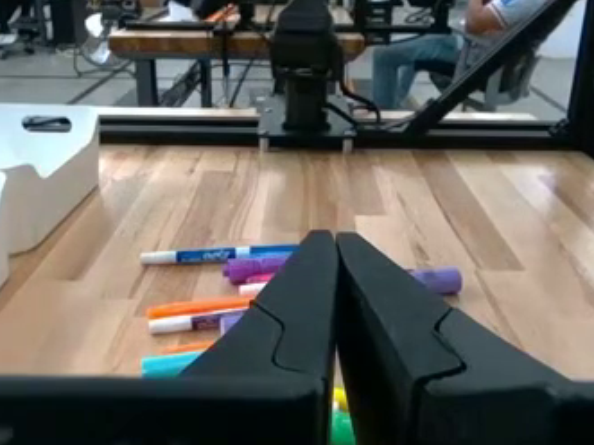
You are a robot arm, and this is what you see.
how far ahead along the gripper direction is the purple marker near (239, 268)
About 0.304 m, forward only.

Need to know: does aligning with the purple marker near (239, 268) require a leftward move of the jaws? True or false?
True

